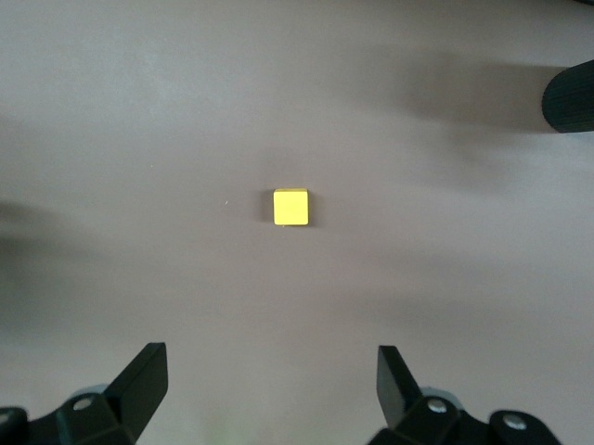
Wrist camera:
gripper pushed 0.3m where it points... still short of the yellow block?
yes
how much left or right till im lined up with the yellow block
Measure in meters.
0.003 to the right
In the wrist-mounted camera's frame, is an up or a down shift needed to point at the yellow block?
up
